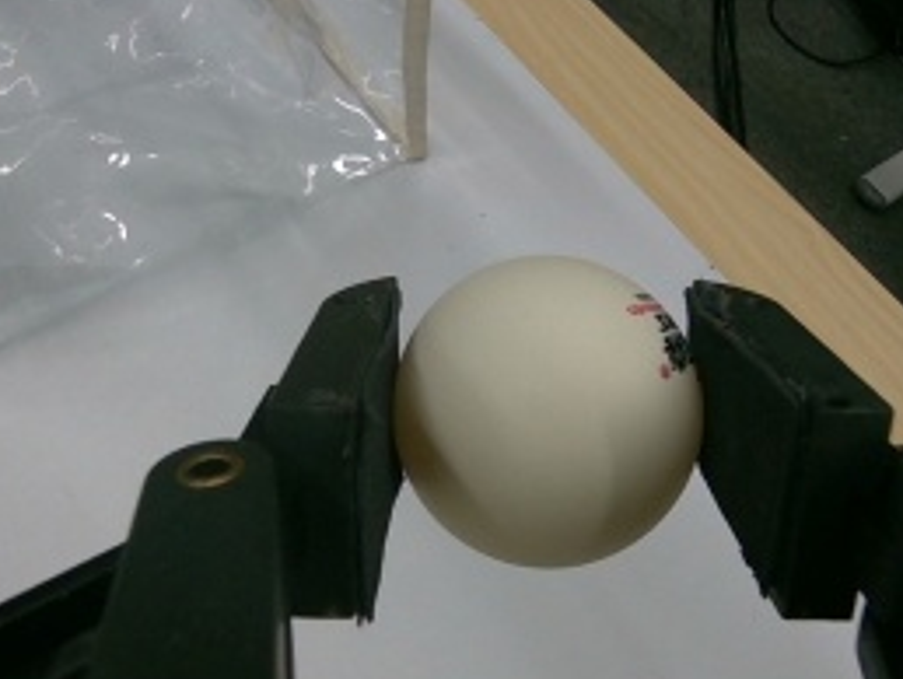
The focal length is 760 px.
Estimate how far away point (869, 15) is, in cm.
157.0
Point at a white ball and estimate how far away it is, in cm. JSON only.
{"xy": [547, 407], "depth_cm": 8.7}
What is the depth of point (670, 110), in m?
0.46
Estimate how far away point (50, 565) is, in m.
0.27
